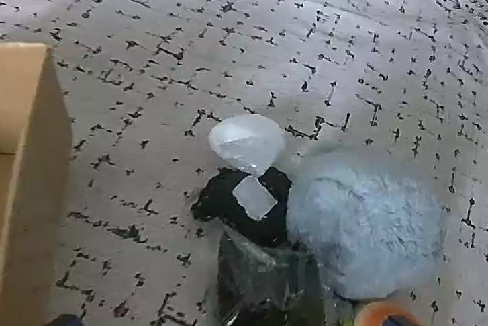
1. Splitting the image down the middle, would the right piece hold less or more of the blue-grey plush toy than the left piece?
more
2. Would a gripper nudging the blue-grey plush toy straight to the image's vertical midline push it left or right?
left
